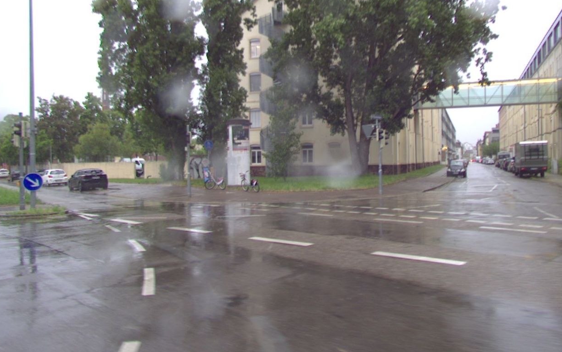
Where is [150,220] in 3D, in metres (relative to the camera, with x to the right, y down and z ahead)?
(-3.84, 1.26, 13.68)

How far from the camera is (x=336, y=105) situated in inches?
1426

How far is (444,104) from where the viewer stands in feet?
189

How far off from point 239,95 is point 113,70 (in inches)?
364

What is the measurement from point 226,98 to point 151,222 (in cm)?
1963

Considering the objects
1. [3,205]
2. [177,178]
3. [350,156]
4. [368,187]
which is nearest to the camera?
[3,205]

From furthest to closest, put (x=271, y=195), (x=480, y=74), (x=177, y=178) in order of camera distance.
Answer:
(x=177, y=178), (x=480, y=74), (x=271, y=195)

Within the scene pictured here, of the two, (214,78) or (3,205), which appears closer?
(3,205)

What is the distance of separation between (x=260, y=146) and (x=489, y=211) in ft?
118

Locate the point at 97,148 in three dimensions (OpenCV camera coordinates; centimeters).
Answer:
(-2203, -329, 5600)

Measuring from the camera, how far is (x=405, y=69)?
108ft

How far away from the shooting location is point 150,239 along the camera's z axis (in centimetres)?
3287

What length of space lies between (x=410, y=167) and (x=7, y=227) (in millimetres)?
45596

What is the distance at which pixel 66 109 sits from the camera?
7053cm

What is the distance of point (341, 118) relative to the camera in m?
36.0

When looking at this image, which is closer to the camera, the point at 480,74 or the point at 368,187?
the point at 368,187

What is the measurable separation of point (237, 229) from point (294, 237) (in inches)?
198

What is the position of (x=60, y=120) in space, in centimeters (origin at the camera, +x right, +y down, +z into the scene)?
(-3376, -831, 7142)

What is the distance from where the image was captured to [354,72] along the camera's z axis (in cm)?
3087

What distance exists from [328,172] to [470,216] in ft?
108

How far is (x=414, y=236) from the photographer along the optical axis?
9.53 meters

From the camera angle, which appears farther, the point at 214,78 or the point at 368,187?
the point at 214,78

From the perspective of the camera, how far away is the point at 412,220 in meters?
12.4
